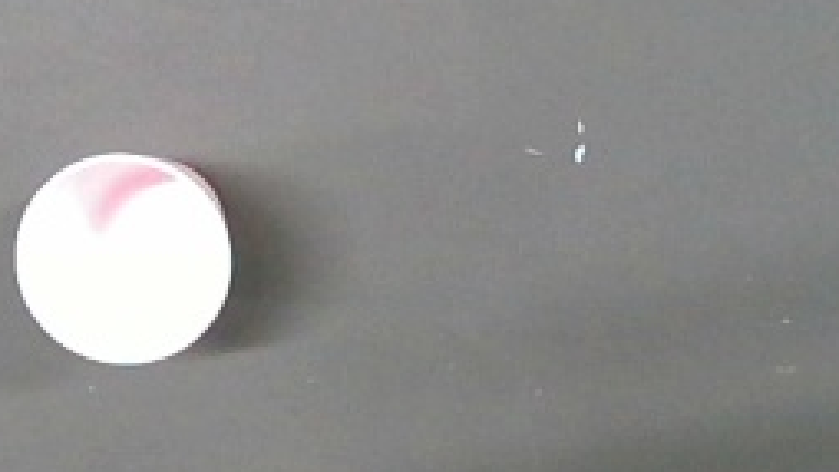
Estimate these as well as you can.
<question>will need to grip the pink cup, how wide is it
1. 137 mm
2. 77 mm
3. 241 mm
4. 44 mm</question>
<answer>2.</answer>
